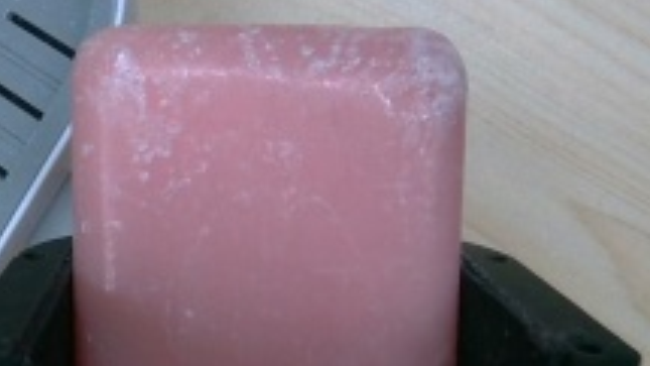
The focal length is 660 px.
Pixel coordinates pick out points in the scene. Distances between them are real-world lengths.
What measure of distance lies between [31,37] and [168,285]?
107 millimetres

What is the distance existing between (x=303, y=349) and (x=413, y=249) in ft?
0.057

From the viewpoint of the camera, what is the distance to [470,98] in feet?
0.689

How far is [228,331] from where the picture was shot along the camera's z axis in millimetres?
76

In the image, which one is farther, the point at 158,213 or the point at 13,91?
the point at 13,91

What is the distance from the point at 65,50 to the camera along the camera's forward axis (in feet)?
0.506

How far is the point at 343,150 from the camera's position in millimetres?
78

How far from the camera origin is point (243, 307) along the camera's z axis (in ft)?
0.250

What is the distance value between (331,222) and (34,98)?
106 mm

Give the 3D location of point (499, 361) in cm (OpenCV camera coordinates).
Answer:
(2.0, 2.1, 8.1)

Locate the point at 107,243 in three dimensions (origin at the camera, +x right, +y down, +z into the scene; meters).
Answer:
(-0.025, 0.007, 0.074)

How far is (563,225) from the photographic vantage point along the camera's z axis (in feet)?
0.705

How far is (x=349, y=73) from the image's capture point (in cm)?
7.8

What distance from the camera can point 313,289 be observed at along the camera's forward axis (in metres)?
0.078

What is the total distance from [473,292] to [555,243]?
5.38 inches

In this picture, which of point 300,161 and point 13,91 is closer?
point 300,161

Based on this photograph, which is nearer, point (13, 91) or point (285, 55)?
point (285, 55)

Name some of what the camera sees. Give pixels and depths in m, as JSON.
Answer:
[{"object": "pink soap bar", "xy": [267, 303], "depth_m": 0.077}]
